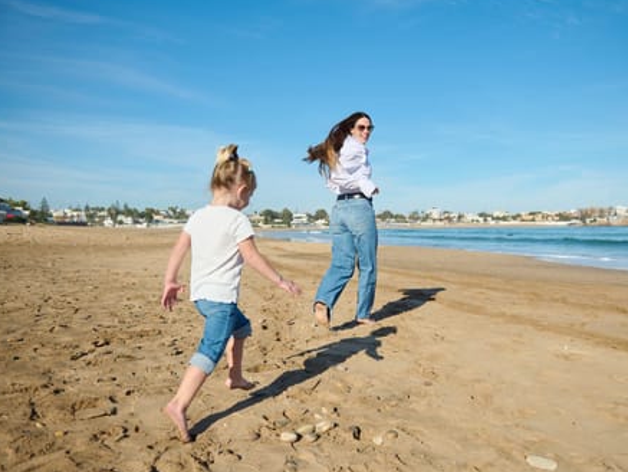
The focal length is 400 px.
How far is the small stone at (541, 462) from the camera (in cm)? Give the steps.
Endpoints: (525, 459), (557, 466)
Real span ≈ 16.1 cm
Apparent span = √((557 − 525)² + (466 − 459)²) = 33 px
Distance from the camera = focal length × real span / apparent span = 400 × 16.1 / 33 = 195.2 cm
